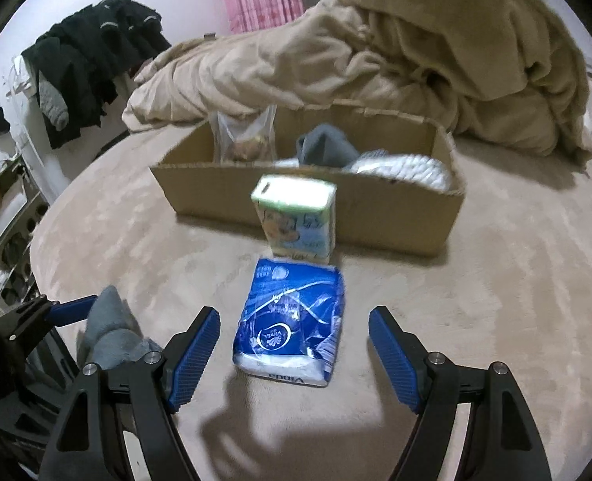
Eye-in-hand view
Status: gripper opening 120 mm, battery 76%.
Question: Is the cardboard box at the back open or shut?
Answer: The cardboard box is open at the top.

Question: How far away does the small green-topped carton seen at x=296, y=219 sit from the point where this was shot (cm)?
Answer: 14.0 cm

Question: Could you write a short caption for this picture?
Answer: A robot gripper reaches towards a blue packet on a beige surface, with a small carton and a cardboard box behind it.

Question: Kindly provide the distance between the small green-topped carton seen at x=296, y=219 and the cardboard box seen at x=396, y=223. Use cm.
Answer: 6.9 cm

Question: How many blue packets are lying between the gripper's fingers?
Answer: There is one blue packet.

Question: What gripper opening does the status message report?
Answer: 120 mm

